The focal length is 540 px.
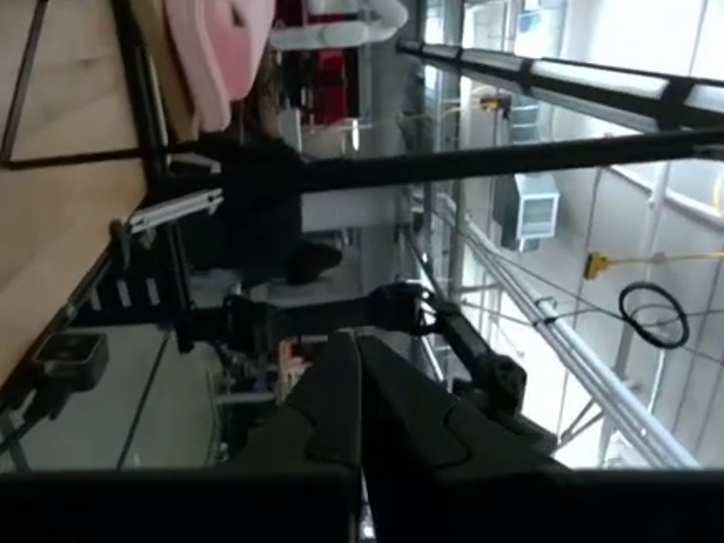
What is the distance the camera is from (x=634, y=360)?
342.4 centimetres

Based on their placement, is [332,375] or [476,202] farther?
[476,202]

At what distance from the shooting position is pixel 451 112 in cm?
446.9

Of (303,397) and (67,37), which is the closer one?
(303,397)

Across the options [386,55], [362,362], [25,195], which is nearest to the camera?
[362,362]

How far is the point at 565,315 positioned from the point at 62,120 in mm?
3817

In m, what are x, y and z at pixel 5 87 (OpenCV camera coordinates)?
(-0.277, -0.143, 0.389)

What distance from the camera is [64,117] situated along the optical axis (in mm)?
496

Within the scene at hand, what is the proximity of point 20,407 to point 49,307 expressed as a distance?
0.104 metres

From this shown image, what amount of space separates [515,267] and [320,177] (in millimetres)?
3702

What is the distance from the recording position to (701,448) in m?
2.952

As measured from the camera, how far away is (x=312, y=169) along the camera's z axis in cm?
80.9

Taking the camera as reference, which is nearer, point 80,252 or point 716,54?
point 80,252

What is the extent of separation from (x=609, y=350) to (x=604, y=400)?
0.337 metres

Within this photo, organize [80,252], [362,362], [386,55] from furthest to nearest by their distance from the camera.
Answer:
[386,55], [80,252], [362,362]

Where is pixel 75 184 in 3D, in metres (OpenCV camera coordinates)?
(-0.290, -0.089, 0.518)

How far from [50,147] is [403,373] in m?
0.493

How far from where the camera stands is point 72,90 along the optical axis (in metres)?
0.524

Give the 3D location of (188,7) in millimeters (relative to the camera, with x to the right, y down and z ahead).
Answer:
(-97, -148, 292)

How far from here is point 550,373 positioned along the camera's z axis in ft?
13.037

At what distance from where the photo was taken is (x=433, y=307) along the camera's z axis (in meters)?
0.951

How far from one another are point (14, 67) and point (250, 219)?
2.092 meters

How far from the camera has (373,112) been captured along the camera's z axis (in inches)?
179.51
